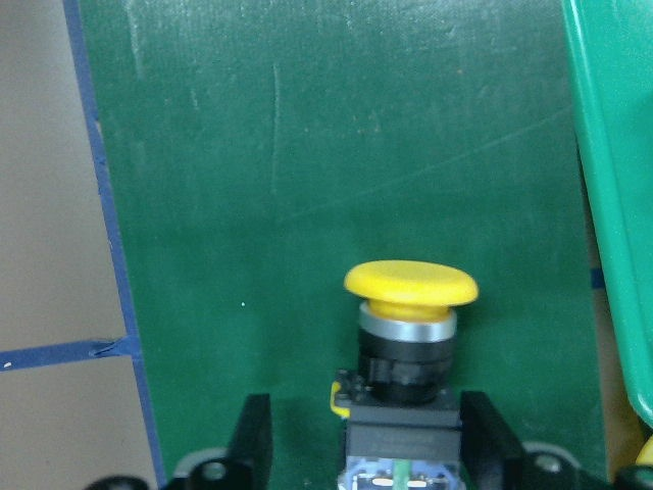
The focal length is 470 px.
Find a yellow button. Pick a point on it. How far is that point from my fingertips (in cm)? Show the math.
Where the fingertips would meet: at (363, 416), depth ≈ 16.0 cm
Yellow button: at (404, 290), depth ≈ 13.2 cm
Ahead = object depth − fingertip depth = 13.2 − 16.0 = -2.8 cm
Right of the fingertips ≈ 0.9 cm
Down from the fingertips ≈ -4.5 cm
Straight-line distance = √(ahead² + right² + down²) = √((-2.8)² + 0.9² + (-4.5)²) = 5.4 cm
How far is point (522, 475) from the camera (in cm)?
10.4
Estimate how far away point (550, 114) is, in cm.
14.7
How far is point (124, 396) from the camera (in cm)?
23.0
